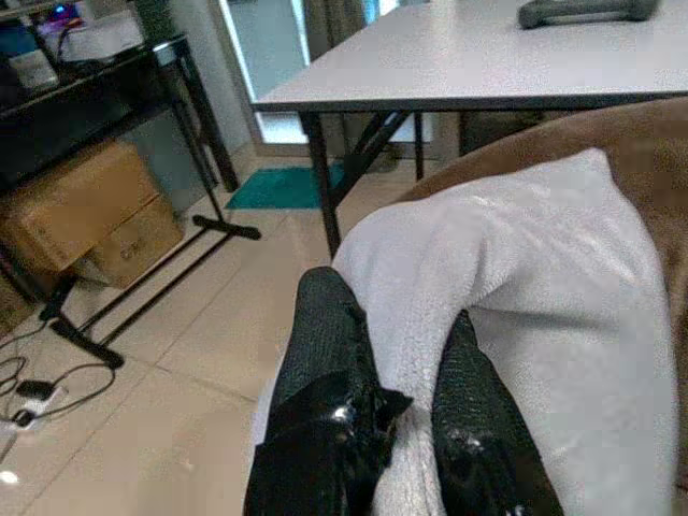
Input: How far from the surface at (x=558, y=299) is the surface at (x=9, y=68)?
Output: 142.7 cm
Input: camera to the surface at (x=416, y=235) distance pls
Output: 8.0 cm
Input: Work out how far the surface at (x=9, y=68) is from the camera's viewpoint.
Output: 109.8 cm
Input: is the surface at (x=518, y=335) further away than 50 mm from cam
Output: yes
